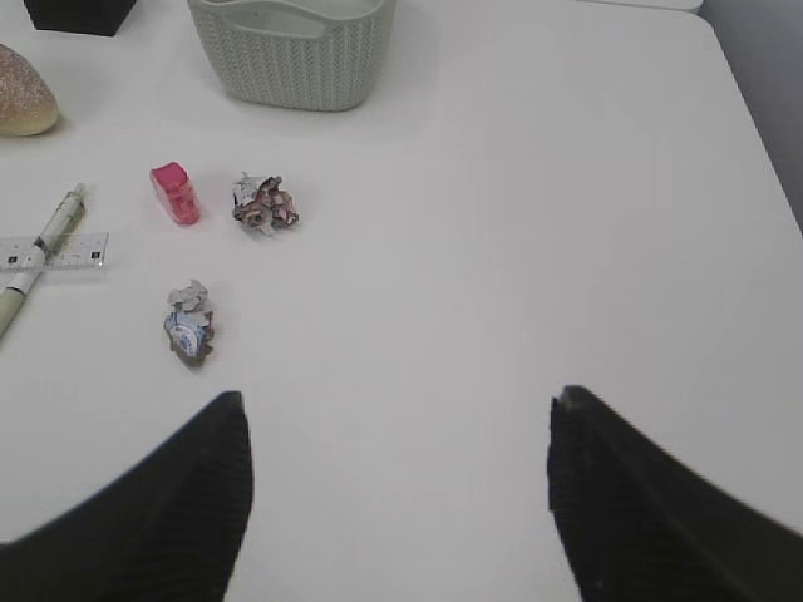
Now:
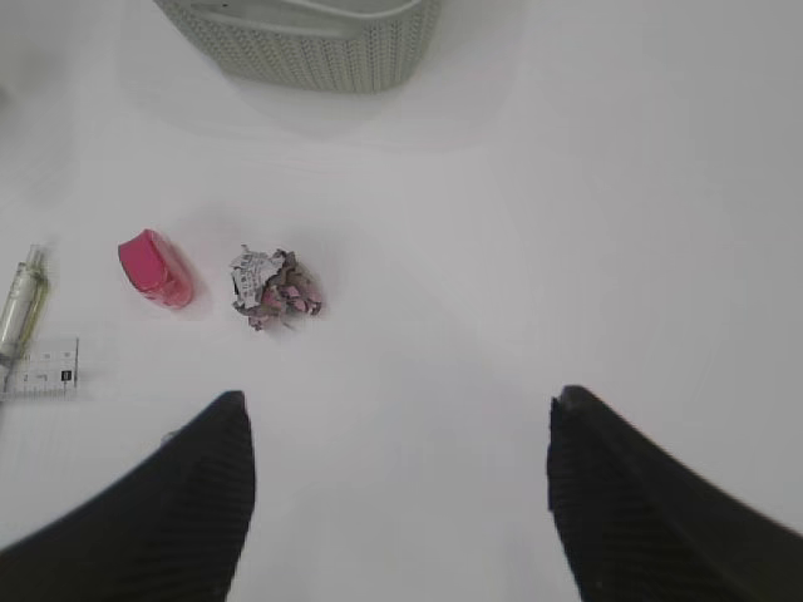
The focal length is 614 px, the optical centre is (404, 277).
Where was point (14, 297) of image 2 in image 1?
[60, 209]
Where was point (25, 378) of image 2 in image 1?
[62, 256]
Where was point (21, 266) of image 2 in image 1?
[70, 193]
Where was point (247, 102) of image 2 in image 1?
[248, 115]
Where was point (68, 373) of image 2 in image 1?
[97, 253]
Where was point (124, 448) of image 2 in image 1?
[134, 311]
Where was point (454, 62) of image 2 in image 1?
[392, 99]
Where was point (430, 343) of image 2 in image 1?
[380, 246]
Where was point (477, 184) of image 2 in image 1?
[410, 159]
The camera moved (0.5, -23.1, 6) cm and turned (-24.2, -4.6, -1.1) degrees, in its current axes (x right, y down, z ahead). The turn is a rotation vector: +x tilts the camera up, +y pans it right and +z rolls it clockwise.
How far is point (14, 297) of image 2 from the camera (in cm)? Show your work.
Match in image 1: (60, 209)
Lens distortion: small
Without the rotation = (60, 209) rotated by (24.2, 4.6, 1.1) degrees = (81, -82)
Disparity in y = -82 - 297 = -379 px
Pixels from centre = -82 - 277 = -359 px
Depth = (focal length * move down - pixels from centre * move ahead) / disparity = (614 * (-23.1) - (-359) * 6) / (-379) = (-14183.4 - (-2154)) / (-379) = -12029.4 / (-379) = 31.7 cm
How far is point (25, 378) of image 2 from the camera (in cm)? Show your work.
Match in image 1: (62, 256)
Lens distortion: small
Without the rotation = (62, 256) rotated by (24.2, 4.6, 1.1) degrees = (94, -24)
Disparity in y = -24 - 378 = -402 px
Pixels from centre = -24 - 277 = -301 px
Depth = (focal length * move down - pixels from centre * move ahead) / disparity = (614 * (-23.1) - (-301) * 6) / (-402) = (-14183.4 - (-1806)) / (-402) = -12377.4 / (-402) = 30.8 cm
